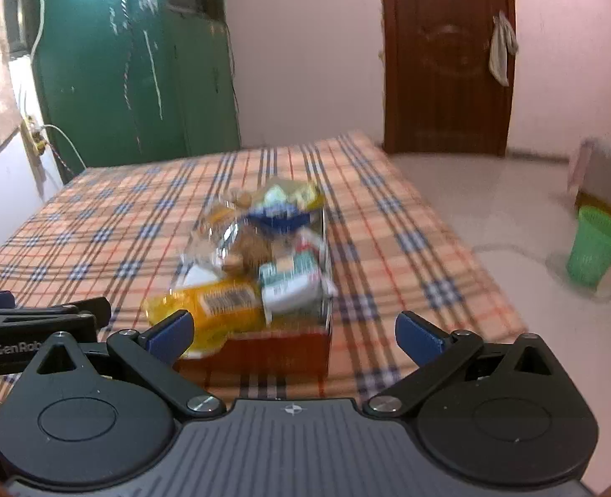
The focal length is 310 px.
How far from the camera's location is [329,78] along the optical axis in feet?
5.095

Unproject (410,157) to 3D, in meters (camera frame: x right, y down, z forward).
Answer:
(0.655, -0.560, 1.805)

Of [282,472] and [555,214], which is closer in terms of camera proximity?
[282,472]

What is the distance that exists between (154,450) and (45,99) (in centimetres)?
137.8

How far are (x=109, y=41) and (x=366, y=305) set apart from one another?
108.8 centimetres

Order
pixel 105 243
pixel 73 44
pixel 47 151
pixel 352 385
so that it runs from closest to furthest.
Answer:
pixel 352 385 → pixel 105 243 → pixel 73 44 → pixel 47 151

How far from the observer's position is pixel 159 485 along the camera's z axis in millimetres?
34

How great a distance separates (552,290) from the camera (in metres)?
0.875

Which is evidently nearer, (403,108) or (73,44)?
(73,44)

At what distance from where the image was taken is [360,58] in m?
1.484

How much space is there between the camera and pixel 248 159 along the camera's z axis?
0.738m

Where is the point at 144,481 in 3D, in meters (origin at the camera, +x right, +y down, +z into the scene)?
(-0.025, 0.038, 0.034)

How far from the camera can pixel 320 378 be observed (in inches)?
10.59

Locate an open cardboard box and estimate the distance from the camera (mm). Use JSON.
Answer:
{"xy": [272, 350], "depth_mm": 244}

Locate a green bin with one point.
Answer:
(594, 250)

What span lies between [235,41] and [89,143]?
3.187 ft

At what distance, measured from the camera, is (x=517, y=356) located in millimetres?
68

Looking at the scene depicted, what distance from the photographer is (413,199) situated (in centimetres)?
51.3

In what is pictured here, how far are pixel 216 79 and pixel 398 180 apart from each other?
40.04 inches
